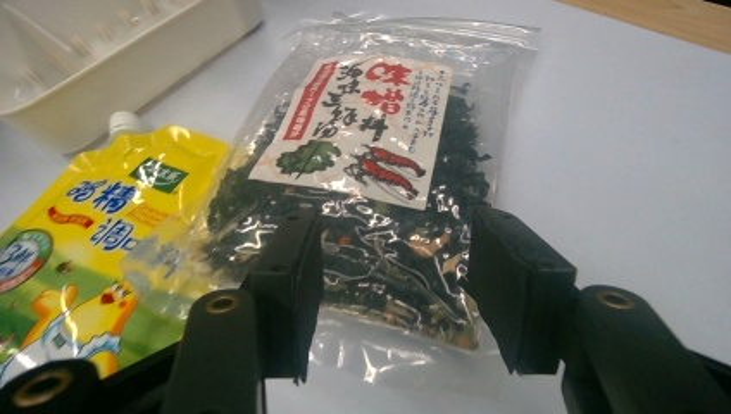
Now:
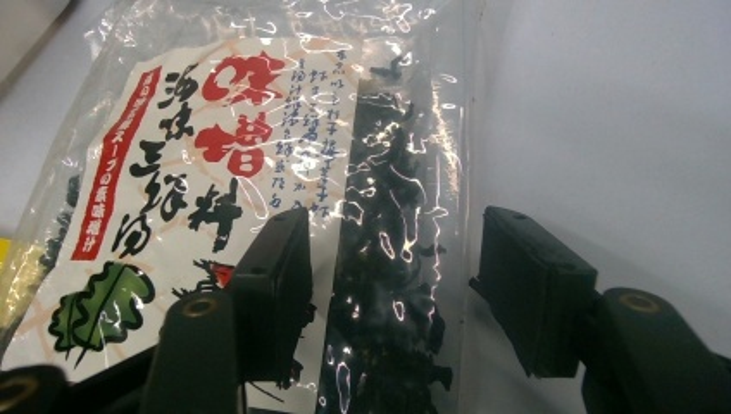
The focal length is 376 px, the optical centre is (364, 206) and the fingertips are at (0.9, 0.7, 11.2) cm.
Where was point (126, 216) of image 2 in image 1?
[320, 122]
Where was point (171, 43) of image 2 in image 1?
[341, 52]
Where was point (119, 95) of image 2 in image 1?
[309, 71]
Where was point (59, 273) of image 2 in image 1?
[276, 144]
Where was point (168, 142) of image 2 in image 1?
[344, 94]
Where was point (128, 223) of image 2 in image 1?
[322, 125]
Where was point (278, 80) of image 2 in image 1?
[408, 77]
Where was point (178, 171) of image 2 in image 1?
[352, 107]
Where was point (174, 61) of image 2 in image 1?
[345, 60]
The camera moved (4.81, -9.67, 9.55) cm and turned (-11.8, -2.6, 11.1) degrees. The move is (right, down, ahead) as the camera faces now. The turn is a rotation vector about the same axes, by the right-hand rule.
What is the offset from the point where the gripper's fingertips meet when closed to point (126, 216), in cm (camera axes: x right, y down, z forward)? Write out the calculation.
Same point in image 1: (320, 122)
Lens distortion: small
With the camera's turn undone = (320, 122) rotated by (11.8, 2.6, -11.1) degrees = (311, 46)
Shift in x = 311 - 126 = 185 px
Pixels from centre = 311 - 364 = -53 px
Depth = (focal length * move right - pixels from centre * move ahead) / shift = (376 * 4.81 - (-53) * 9.55) / 185 = (1808.56 - (-506.15)) / 185 = 2314.71 / 185 = 12.5 cm
Right of the camera = (x - centre x) * depth / focal length = (126 - 364) * 12.5 / 376 = -7.9 cm
Down from the camera = (y - centre y) * depth / focal length = (216 - 206) * 12.5 / 376 = 0.3 cm
From the fingertips = (right, down, depth) - fingertips = (-7.9, 0.3, 12.5) - (0.9, 0.7, 11.2) = (-8.8, -0.4, 1.3) cm
If I closed now, would that point be between the fingertips? no
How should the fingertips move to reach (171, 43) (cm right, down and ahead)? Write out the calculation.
Same point in image 1: (341, 52)
Lens distortion: small
With the camera's turn undone = (341, 52) rotated by (11.8, 2.6, -11.1) degrees = (316, -40)
Shift in x = 316 - 171 = 145 px
Pixels from centre = 316 - 364 = -48 px
Depth = (focal length * move right - pixels from centre * move ahead) / shift = (376 * 4.81 - (-48) * 9.55) / 145 = (1808.56 - (-458.4)) / 145 = 2266.96 / 145 = 15.6 cm
Right of the camera: about -8.1 cm
Down from the camera: about -6.9 cm
From the fingertips = (right, down, depth) - fingertips = (-8.1, -6.9, 15.6) - (0.9, 0.7, 11.2) = (-9.0, -7.6, 4.4) cm
If I closed now, would that point be between the fingertips? no
